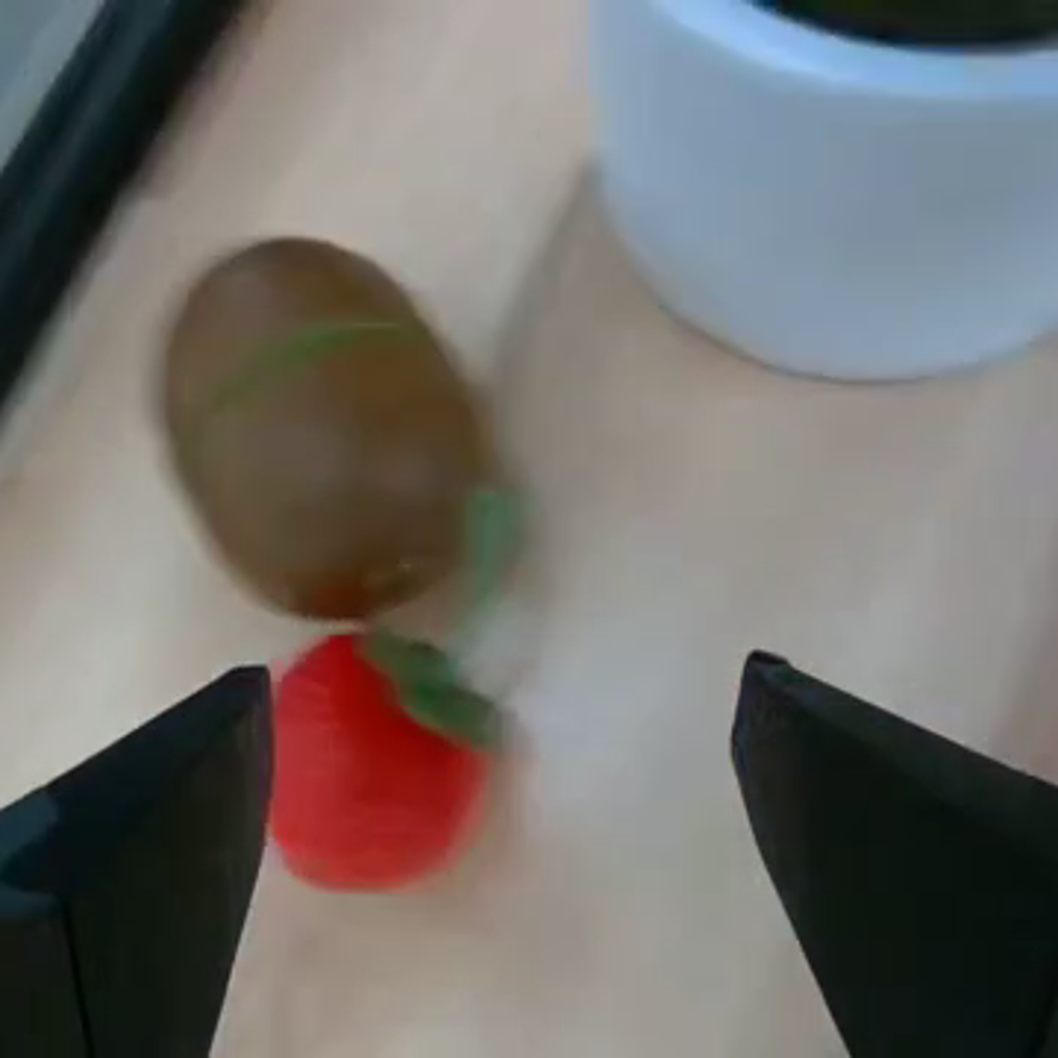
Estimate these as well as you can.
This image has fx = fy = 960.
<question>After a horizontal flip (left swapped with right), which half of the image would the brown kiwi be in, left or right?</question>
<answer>right</answer>
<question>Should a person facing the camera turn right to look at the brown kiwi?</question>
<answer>yes</answer>
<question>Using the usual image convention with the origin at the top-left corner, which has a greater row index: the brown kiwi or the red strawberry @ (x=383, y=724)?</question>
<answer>the red strawberry</answer>
